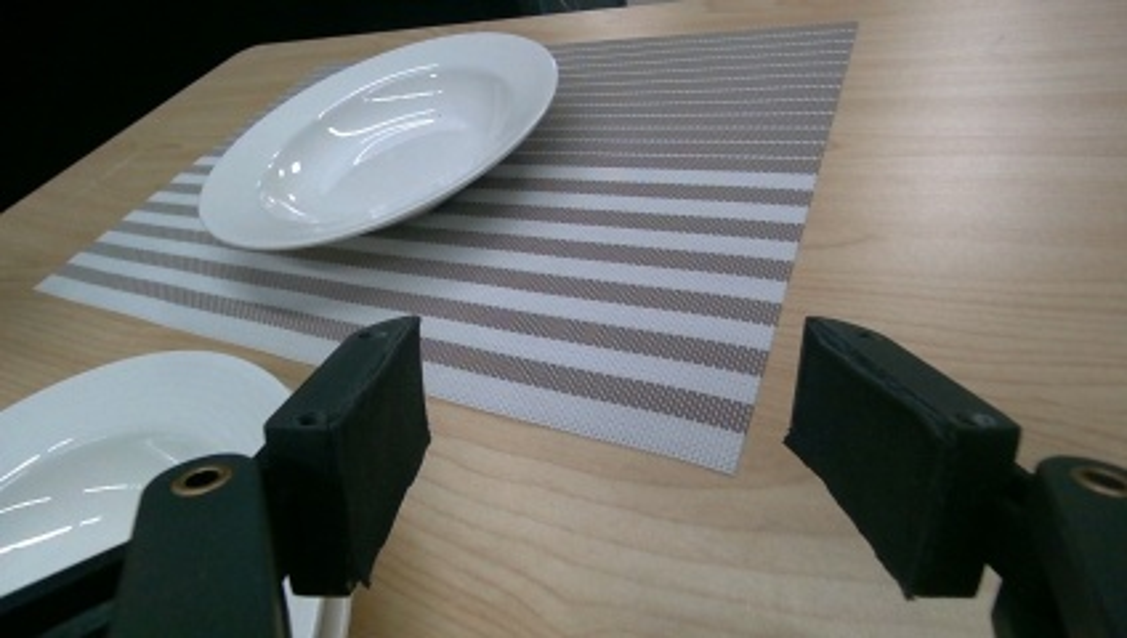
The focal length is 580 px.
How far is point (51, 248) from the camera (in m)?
0.414
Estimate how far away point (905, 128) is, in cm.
26.2
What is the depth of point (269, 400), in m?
0.172
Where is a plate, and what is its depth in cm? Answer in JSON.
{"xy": [378, 142], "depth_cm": 37.6}
